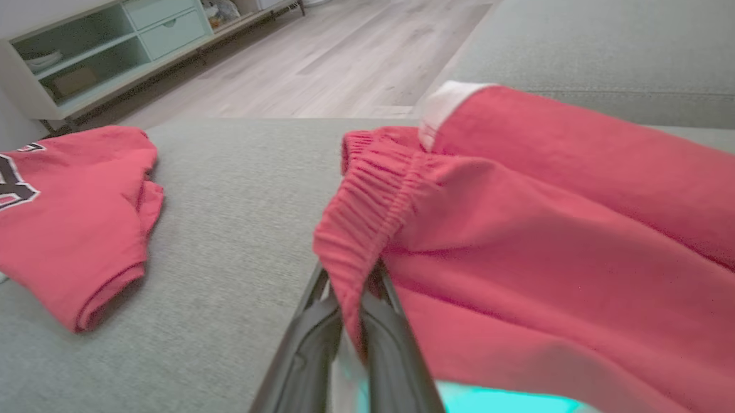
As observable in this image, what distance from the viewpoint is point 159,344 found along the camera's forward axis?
16.9 cm

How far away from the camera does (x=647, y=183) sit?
135 mm

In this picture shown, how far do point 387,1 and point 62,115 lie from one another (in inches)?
83.15

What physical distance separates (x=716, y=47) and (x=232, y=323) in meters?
0.513

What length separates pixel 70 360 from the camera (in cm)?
17.2

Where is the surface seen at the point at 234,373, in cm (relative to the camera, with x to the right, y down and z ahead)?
(-5.9, 7.5, 14.9)

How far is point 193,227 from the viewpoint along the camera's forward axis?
9.53 inches

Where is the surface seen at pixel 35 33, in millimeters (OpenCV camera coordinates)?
(-1471, -773, 1454)

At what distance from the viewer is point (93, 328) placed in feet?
0.609

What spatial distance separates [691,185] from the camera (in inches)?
5.12

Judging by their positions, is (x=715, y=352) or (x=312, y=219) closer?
(x=715, y=352)

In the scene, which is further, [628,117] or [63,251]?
[628,117]

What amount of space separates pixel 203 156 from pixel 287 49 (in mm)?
1999

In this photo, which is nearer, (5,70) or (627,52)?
(627,52)

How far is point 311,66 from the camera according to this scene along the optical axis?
5.794ft

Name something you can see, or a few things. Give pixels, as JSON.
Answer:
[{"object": "elastic waistband", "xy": [366, 193]}]

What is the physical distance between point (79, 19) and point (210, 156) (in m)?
2.108

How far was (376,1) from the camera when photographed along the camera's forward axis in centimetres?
264.4
